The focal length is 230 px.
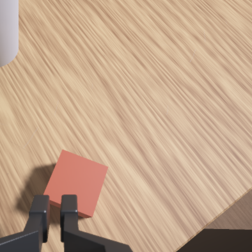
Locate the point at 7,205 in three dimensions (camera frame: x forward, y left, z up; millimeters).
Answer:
(174, 98, -66)

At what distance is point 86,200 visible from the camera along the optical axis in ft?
0.522

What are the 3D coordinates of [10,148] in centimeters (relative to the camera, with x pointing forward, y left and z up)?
(19.2, 10.6, -2.0)

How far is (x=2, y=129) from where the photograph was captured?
19.7cm

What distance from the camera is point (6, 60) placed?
21.8 centimetres

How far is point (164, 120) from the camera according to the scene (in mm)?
249

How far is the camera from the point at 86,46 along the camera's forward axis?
0.262 meters

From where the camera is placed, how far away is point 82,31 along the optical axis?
0.885ft

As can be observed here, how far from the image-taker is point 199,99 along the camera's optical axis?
0.273m

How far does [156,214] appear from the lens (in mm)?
208

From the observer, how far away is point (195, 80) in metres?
0.283
